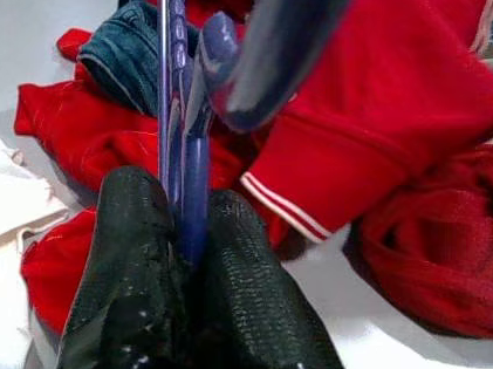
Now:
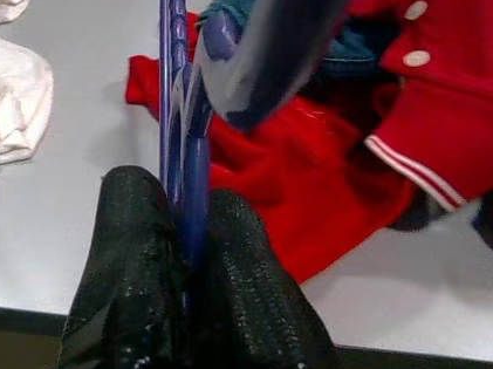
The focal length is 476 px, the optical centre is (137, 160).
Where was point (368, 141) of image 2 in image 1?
[243, 178]
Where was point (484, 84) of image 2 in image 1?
[342, 122]
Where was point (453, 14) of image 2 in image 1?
hidden
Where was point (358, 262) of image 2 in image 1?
hidden
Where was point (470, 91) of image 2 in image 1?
[330, 129]
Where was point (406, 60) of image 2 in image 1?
hidden
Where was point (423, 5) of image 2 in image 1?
hidden
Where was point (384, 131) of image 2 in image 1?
[258, 168]
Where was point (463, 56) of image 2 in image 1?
[325, 93]
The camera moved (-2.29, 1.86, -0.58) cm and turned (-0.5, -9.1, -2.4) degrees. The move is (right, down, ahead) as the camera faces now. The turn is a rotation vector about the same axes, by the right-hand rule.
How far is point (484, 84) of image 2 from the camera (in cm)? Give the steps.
Match in image 1: (342, 122)
Lens distortion: small
Without the rotation = (342, 122) rotated by (0.5, 9.1, 2.4) degrees = (441, 125)
Shift in x = 441 - 484 = -43 px
Pixels from centre = 441 - 137 = 304 px
Depth = (focal length * move right - pixels from centre * move ahead) / shift = (476 * (-2.29) - 304 * (-0.58)) / (-43) = (-1090.04 - (-176.32)) / (-43) = -913.72 / (-43) = 21.2 cm
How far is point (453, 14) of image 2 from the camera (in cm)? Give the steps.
Match in image 1: hidden, so can't triangulate
Depth by eye ≈ 23.4 cm
